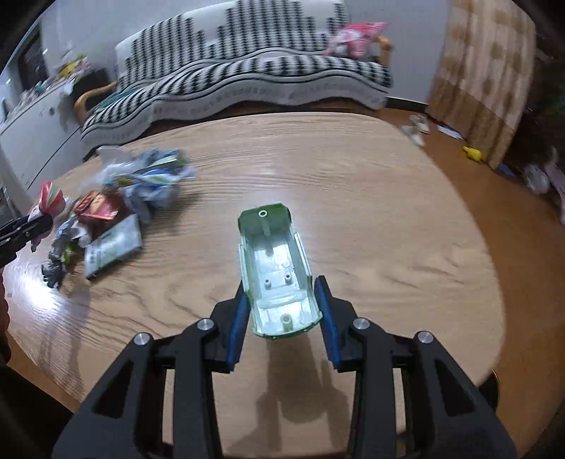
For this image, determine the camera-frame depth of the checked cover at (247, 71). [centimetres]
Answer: I'd estimate 70.3 centimetres.
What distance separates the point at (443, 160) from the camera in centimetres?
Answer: Roughly 105.2 centimetres from the viewpoint.
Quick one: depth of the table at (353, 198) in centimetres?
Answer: Approximately 25.5 centimetres.
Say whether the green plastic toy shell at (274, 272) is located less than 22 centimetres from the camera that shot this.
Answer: yes
